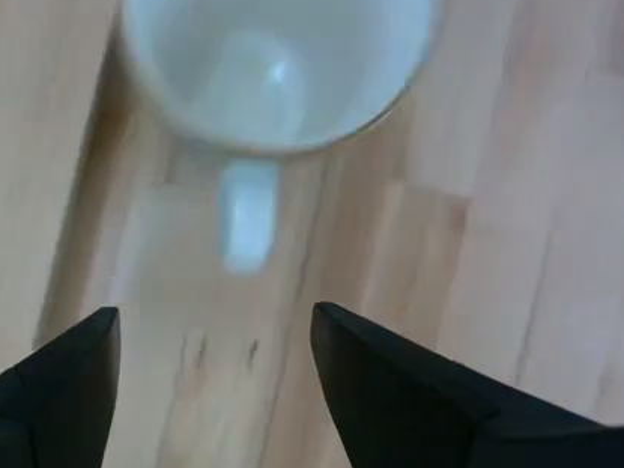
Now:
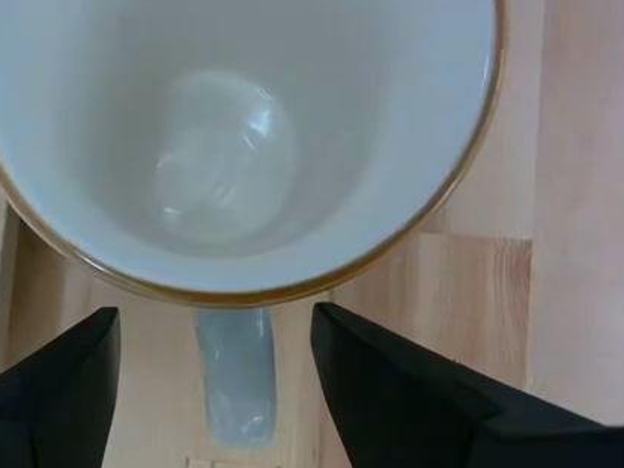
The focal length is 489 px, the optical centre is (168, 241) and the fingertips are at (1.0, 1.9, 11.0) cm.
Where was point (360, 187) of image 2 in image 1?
[345, 117]
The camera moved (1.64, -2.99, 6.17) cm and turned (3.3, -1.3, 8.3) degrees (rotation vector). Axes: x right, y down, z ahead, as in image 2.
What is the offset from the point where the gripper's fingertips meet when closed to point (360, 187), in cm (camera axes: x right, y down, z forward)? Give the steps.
Same point in image 1: (345, 117)
Lens distortion: small
Corrected for the turn = (345, 117) rotated by (-3.3, 1.3, -8.3) degrees = (337, 121)
Disparity in y = 121 - 187 = -66 px
Pixels from centre = 121 - 241 = -120 px
Depth = (focal length * move down - pixels from centre * move ahead) / disparity = (489 * (-2.99) - (-120) * 6.17) / (-66) = (-1462.11 - (-740.4)) / (-66) = -721.71 / (-66) = 10.9 cm
Right of the camera = (x - centre x) * depth / focal length = (360 - 168) * 10.9 / 489 = 4.3 cm
Down from the camera = (y - centre y) * depth / focal length = (187 - 241) * 10.9 / 489 = -1.2 cm
Offset = (right, down, depth) - fingertips = (4.3, -1.2, 10.9) - (1.0, 1.9, 11.0) = (3.3, -3.1, -0.1) cm
Between the fingers? no
